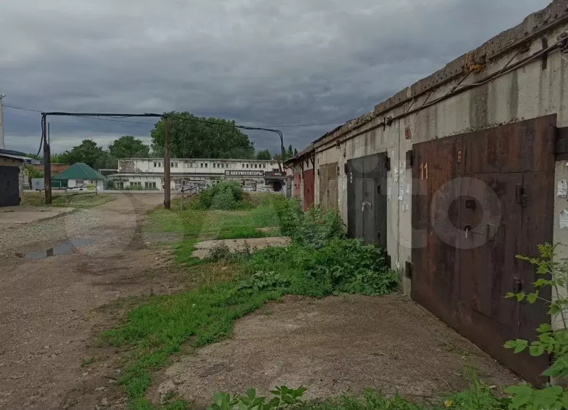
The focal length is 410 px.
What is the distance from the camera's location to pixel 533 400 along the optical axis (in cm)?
173

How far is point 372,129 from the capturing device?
22.4 ft

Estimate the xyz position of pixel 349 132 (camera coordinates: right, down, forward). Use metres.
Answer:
(1.32, -1.47, 8.30)

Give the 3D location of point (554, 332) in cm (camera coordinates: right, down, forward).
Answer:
(163, 77, 248)

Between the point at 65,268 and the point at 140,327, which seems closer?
the point at 140,327

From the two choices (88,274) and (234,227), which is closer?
(88,274)

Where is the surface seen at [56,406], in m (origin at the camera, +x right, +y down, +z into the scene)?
(-1.73, 1.53, 3.13)

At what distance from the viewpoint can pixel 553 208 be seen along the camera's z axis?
289 cm

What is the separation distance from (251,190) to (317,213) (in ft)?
138

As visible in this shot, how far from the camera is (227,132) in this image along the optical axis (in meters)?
71.0

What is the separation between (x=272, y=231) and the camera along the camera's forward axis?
1252 centimetres

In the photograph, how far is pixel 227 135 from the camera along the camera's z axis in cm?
7131

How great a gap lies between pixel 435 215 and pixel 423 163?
68 cm

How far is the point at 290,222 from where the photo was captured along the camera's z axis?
38.7 feet

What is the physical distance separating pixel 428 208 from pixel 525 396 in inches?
126

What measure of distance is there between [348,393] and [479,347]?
1588 mm

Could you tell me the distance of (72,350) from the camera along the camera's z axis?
4.19m

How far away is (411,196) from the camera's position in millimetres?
5277

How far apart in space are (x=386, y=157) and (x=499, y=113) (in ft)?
8.65

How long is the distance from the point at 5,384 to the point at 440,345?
3.83 m

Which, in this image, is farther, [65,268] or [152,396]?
[65,268]

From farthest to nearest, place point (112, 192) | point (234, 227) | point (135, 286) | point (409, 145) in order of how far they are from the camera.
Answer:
point (112, 192)
point (234, 227)
point (135, 286)
point (409, 145)

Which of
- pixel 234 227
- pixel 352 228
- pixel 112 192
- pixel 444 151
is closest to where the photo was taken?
pixel 444 151
